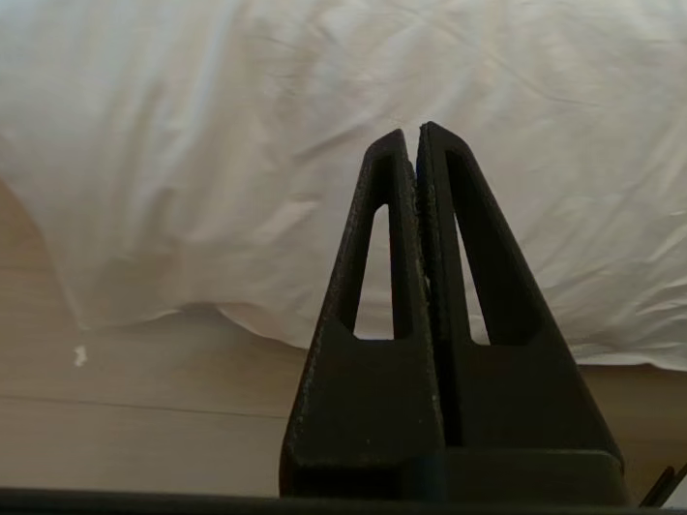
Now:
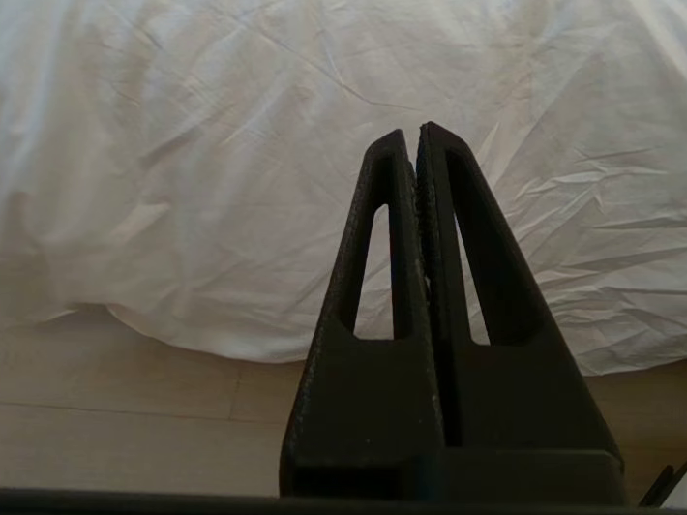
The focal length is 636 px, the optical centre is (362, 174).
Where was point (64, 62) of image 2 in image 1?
[230, 57]
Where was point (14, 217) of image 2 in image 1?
[158, 215]
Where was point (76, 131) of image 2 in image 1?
[236, 127]
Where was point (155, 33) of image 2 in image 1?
[328, 27]
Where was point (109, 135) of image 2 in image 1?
[269, 131]
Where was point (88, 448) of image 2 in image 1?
[188, 449]
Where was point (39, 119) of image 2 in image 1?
[198, 115]
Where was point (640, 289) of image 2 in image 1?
out of view
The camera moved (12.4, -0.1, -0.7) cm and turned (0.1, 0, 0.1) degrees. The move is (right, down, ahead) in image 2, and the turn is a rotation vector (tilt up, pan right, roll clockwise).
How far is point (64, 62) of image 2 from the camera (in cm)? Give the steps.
Match in image 1: (230, 57)
Lens distortion: small
Without the rotation = (230, 57) rotated by (-0.1, 0, -0.1) degrees = (230, 58)
Parallax in x = 230 - 64 = 166 px
Pixels from centre = 230 - 362 = -132 px
Depth = (focal length * move right - pixels from centre * move ahead) / parallax = (636 * 12.4 - (-132) * (-0.7)) / 166 = (7886.4 - 92.4) / 166 = 7794 / 166 = 47.0 cm
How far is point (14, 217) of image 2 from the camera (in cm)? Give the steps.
Match in image 1: (158, 215)
Lens distortion: small
Without the rotation = (158, 215) rotated by (-0.1, 0, -0.1) degrees = (158, 216)
Parallax in x = 158 - 14 = 144 px
Pixels from centre = 158 - 362 = -204 px
Depth = (focal length * move right - pixels from centre * move ahead) / parallax = (636 * 12.4 - (-204) * (-0.7)) / 144 = (7886.4 - 142.8) / 144 = 7743.6 / 144 = 53.8 cm
